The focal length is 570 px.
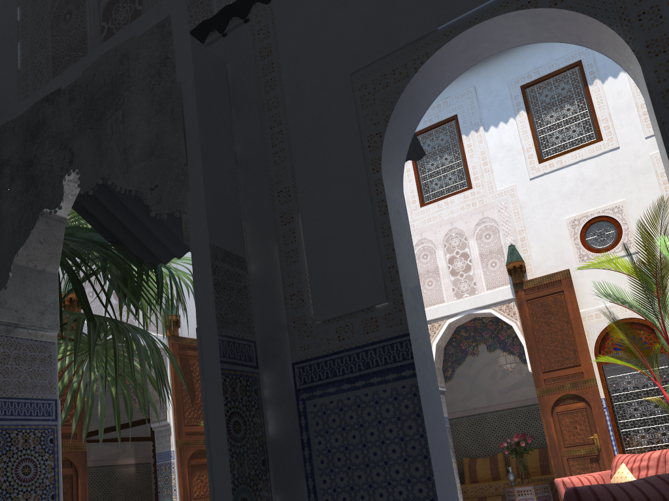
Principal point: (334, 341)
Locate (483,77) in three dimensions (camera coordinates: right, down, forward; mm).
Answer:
(1722, -3050, 6632)

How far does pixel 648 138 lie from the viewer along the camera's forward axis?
5.65m

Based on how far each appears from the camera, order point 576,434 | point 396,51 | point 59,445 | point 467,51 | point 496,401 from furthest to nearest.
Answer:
point 496,401
point 576,434
point 59,445
point 396,51
point 467,51

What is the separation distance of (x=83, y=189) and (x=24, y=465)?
1.10 m

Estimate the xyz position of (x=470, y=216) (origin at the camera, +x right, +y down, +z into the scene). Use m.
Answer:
(1.54, -1.41, 6.49)

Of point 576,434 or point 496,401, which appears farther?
point 496,401

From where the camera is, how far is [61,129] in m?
2.17

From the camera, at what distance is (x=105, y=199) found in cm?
296

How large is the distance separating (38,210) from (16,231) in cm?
15

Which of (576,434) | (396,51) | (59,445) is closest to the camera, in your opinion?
(396,51)

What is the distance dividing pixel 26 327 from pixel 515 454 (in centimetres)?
579

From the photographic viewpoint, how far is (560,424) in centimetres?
567

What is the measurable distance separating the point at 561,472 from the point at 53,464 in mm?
4746

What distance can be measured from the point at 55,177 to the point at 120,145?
0.38 m

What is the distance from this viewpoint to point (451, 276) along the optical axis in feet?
21.4

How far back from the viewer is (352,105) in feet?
6.03

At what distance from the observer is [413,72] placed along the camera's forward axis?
68.7 inches

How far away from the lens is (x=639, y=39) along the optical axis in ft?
4.67

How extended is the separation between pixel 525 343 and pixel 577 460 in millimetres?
1254

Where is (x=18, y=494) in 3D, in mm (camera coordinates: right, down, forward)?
(-1217, 594, 2205)

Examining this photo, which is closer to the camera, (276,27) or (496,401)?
(276,27)

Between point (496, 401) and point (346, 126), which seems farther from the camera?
point (496, 401)

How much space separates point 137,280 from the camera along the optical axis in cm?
307
